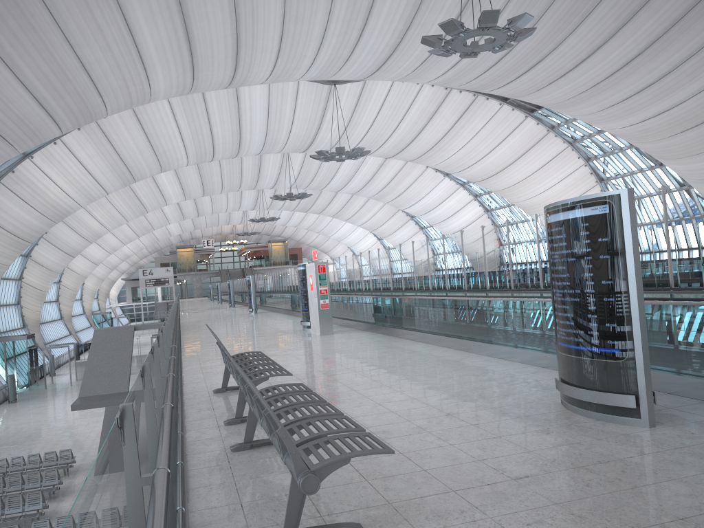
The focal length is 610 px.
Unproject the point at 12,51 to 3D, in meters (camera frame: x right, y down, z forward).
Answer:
(-11.86, -7.41, 21.31)

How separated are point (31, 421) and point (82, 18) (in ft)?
73.0

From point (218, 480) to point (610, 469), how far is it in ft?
8.66

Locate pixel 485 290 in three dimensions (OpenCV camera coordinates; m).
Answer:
(2.62, 0.52, 11.95)

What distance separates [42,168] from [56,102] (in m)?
15.1

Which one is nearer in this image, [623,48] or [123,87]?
[123,87]

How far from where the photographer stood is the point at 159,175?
5683 centimetres

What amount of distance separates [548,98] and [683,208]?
29888mm

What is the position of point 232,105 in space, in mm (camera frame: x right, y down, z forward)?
(-7826, -10396, 39999)

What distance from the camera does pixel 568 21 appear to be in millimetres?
27856

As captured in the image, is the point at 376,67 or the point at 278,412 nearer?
the point at 278,412

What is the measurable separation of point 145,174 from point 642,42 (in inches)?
1300

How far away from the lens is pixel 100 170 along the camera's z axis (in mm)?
40481

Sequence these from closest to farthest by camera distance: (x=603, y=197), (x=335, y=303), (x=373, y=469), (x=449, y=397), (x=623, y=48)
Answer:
1. (x=373, y=469)
2. (x=603, y=197)
3. (x=449, y=397)
4. (x=335, y=303)
5. (x=623, y=48)

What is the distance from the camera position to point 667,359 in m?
5.97

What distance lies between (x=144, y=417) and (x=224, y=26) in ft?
80.8

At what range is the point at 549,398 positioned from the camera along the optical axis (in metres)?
6.07

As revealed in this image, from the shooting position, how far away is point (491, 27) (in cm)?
2014

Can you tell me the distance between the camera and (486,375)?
7672 mm

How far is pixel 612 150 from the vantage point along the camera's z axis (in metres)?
45.0

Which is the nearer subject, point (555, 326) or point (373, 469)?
point (373, 469)

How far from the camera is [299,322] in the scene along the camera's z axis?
68.5 ft

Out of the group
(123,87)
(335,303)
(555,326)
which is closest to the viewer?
(555,326)
